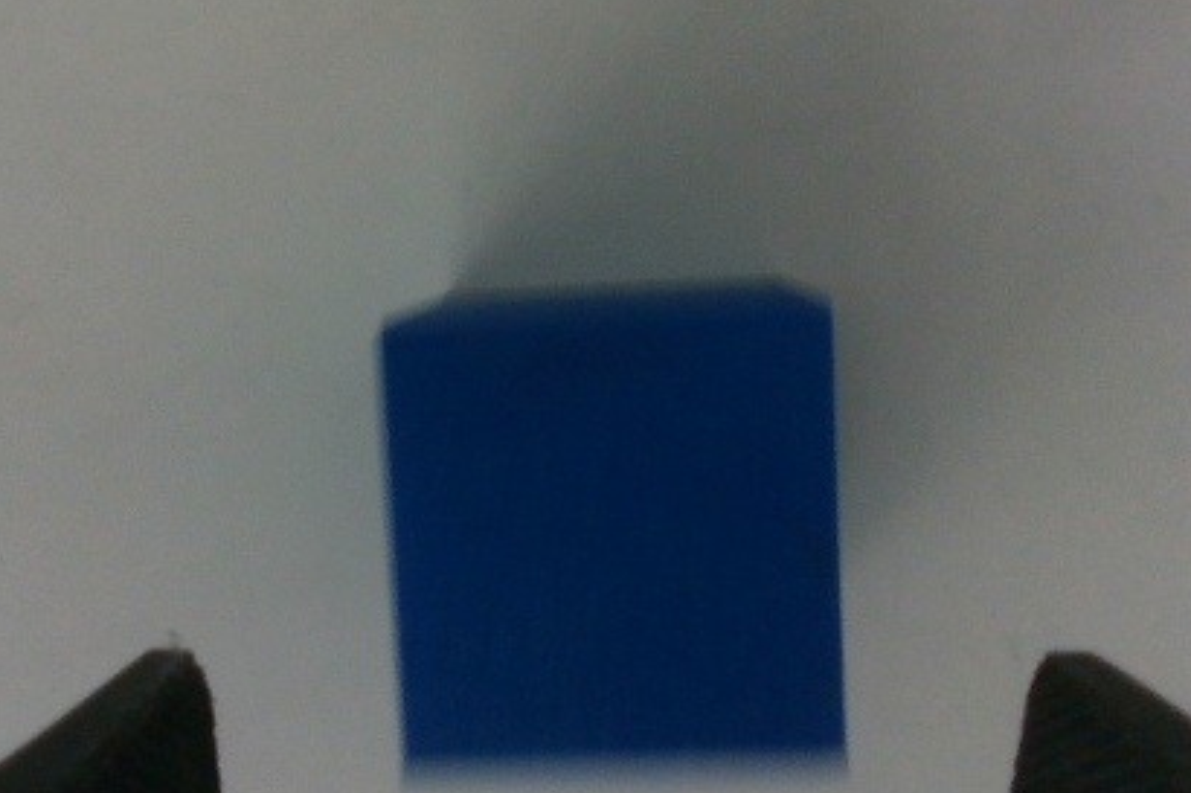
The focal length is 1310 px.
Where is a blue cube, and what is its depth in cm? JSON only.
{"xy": [614, 428], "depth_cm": 14.0}
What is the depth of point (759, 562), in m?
0.140
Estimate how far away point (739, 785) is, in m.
0.205
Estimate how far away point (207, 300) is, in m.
0.197
